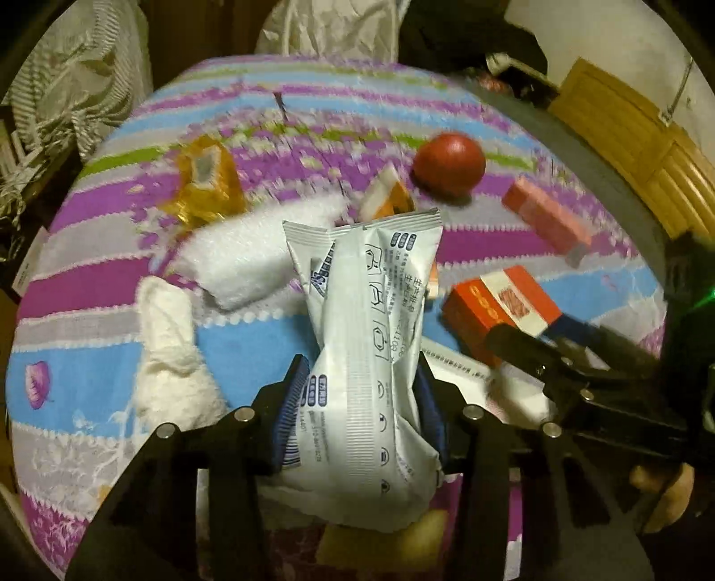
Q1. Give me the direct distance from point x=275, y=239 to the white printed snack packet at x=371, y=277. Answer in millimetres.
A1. 76 millimeters

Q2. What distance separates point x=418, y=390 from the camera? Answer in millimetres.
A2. 91 millimeters

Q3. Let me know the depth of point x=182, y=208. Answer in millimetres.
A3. 163 millimeters

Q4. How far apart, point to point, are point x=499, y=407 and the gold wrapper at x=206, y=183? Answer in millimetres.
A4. 232 millimeters

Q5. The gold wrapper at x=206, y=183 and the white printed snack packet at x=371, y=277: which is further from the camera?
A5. the gold wrapper

